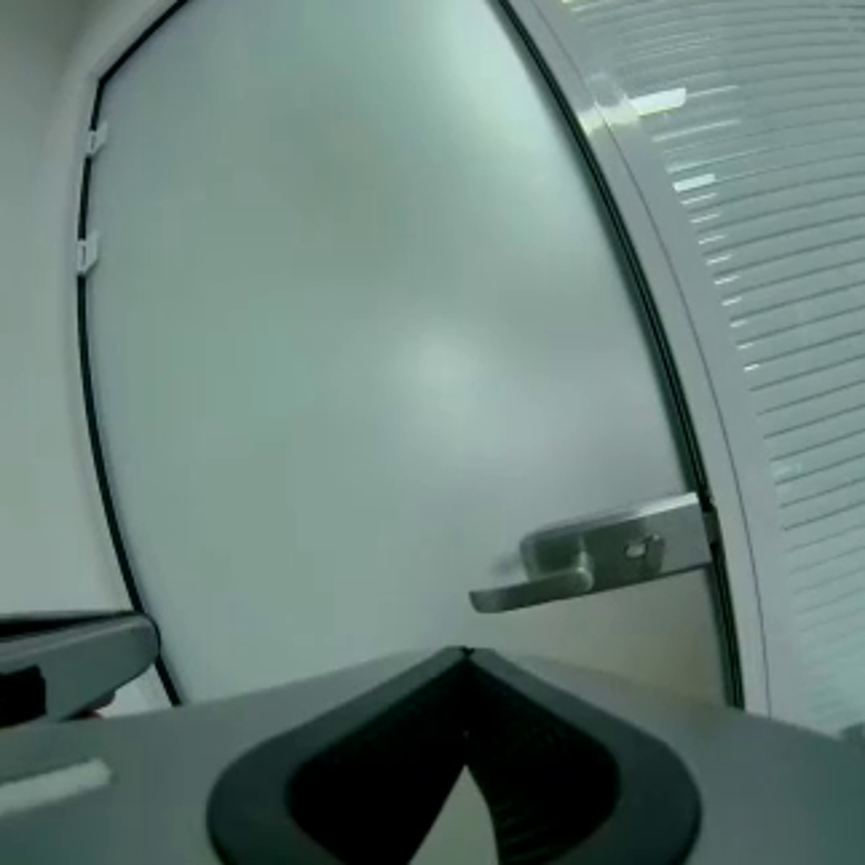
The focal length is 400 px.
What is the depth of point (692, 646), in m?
0.35
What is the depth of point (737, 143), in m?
0.29
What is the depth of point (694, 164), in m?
0.30
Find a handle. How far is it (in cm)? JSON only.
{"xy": [590, 555], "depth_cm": 35.2}
